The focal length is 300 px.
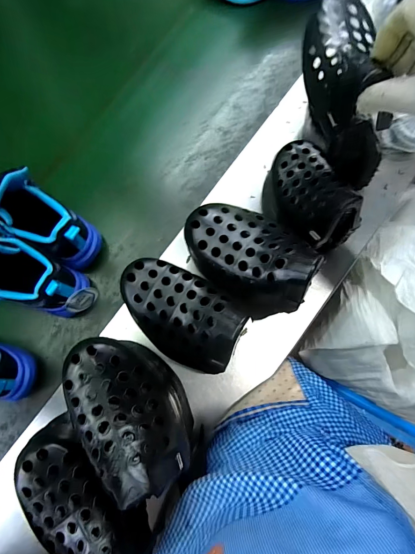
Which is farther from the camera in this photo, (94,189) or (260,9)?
(260,9)

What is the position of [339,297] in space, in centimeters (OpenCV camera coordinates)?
(24.0, 4.4, 57.2)

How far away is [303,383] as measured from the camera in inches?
16.01

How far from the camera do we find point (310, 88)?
36.2 centimetres

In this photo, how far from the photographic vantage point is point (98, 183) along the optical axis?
1.651ft

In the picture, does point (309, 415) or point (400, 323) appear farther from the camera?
point (400, 323)

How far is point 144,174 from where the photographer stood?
0.522 meters

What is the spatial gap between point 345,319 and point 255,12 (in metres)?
0.583

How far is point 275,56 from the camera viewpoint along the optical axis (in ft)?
1.936

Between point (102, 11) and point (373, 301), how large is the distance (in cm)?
76.6

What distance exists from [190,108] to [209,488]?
576 millimetres

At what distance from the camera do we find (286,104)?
532 mm

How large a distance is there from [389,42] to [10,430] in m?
0.632

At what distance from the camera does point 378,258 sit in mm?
543

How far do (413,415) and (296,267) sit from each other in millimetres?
595

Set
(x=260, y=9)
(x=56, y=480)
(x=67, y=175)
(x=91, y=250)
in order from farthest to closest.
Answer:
(x=260, y=9), (x=67, y=175), (x=91, y=250), (x=56, y=480)

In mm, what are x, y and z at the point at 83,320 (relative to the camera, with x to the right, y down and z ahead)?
(-197, 71, 451)

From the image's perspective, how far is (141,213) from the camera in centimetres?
49.8

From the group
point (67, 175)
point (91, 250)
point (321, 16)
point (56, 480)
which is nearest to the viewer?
point (56, 480)

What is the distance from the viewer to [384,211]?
499 millimetres

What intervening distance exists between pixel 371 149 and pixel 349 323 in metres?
0.267

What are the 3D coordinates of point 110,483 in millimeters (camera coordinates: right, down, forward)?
(-77, 162, 211)

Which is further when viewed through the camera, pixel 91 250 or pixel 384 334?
pixel 384 334
